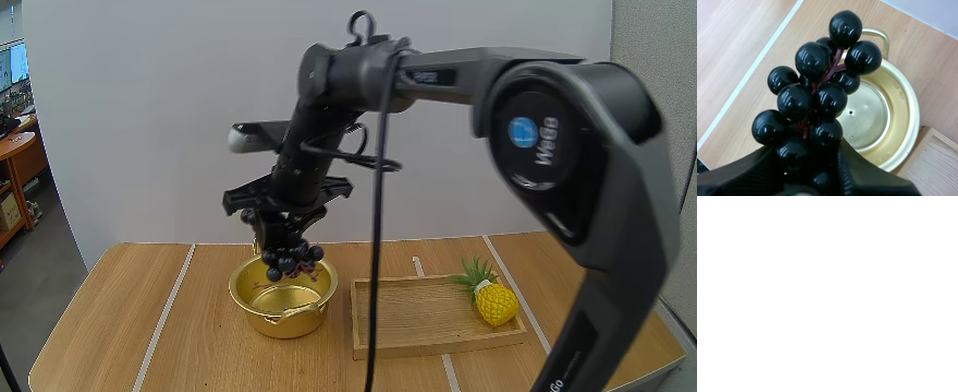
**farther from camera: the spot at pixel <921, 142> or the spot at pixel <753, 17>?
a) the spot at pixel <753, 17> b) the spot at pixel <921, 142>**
a

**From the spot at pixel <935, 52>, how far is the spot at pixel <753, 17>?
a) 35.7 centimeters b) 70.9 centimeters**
a

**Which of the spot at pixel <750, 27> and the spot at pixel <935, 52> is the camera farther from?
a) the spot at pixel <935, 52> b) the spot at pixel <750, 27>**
b

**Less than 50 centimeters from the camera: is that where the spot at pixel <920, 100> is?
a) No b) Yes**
b

